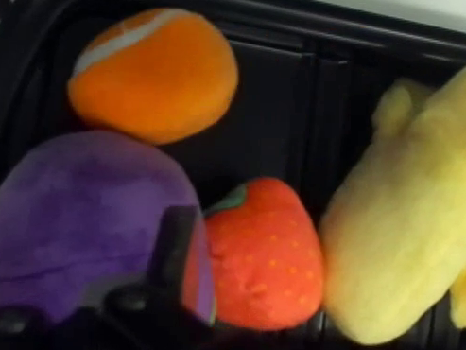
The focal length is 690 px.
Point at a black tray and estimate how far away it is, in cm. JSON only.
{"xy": [301, 20], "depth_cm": 26.3}
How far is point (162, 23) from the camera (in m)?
0.224
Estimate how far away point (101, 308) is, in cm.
11.3
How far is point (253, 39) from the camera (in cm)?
27.5
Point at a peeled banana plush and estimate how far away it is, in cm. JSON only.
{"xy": [406, 222], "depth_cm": 23.8}
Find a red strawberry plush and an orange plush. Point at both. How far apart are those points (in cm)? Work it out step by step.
Red strawberry plush: at (265, 261), depth ≈ 23.0 cm
Orange plush: at (154, 80), depth ≈ 22.1 cm
Difference across the image ≈ 6.9 cm
Depth difference = 23.0 - 22.1 = 0.9 cm
Distance = √(difference across the image² + depth difference²) = √(6.9² + 0.9²) = 7.0 cm
